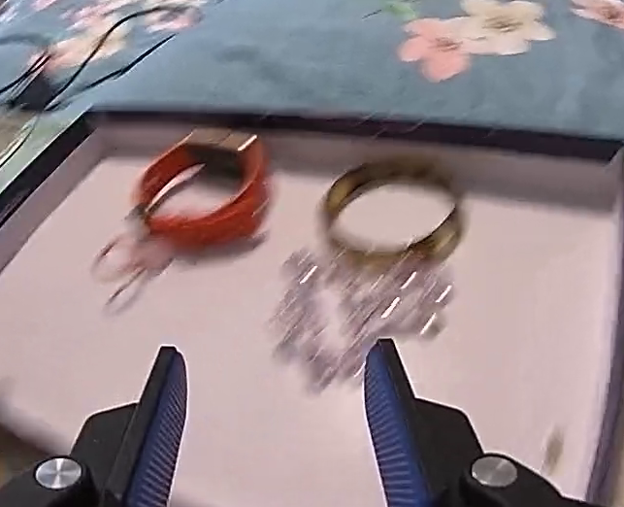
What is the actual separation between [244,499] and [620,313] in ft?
0.45

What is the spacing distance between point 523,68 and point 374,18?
0.477ft

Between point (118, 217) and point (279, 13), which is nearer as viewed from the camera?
point (118, 217)

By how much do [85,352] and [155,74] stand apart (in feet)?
1.26

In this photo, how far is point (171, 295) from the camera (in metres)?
0.26

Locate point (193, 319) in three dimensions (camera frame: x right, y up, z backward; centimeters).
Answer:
(-4.9, -2.7, -24.3)

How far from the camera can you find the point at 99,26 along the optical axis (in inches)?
33.07

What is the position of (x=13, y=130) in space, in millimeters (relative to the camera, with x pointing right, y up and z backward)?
(-232, 94, -417)

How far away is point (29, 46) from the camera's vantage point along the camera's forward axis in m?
0.82

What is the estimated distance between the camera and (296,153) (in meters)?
0.29

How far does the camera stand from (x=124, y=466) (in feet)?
0.27

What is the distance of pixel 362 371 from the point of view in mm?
210

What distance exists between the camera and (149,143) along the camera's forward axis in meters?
0.33

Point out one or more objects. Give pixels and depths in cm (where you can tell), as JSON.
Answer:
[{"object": "clear bead bracelet", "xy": [357, 301]}, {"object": "tortoiseshell bangle", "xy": [388, 207]}, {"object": "white-lined tray", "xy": [513, 319], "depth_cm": 21.0}, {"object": "orange watch", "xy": [211, 194]}, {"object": "pink charm", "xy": [126, 265], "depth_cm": 27.5}]

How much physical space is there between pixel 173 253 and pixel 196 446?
10.3 centimetres

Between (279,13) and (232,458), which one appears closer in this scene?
(232,458)

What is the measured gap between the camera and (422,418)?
0.10 metres

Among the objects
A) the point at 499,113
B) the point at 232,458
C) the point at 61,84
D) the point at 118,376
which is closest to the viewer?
the point at 232,458
